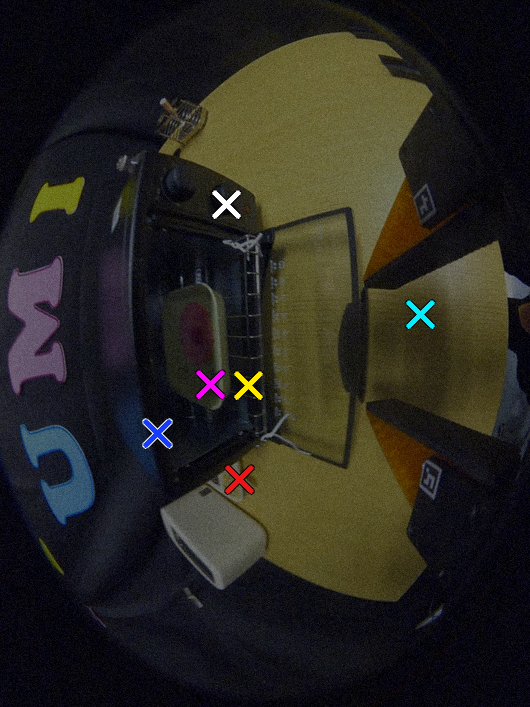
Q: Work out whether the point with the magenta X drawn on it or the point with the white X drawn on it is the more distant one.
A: The point with the magenta X drawn on it.
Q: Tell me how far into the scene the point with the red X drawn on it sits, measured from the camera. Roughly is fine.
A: 16 inches.
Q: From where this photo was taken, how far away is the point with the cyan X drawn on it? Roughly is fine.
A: 8 inches.
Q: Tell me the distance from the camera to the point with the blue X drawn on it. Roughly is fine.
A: 7 inches.
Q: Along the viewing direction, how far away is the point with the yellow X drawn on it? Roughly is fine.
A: 12 inches.
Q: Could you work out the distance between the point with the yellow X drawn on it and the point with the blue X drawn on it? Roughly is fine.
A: 6 inches.
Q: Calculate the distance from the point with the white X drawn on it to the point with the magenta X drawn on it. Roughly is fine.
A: 8 inches.
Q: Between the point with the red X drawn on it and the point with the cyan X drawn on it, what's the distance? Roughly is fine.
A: 17 inches.
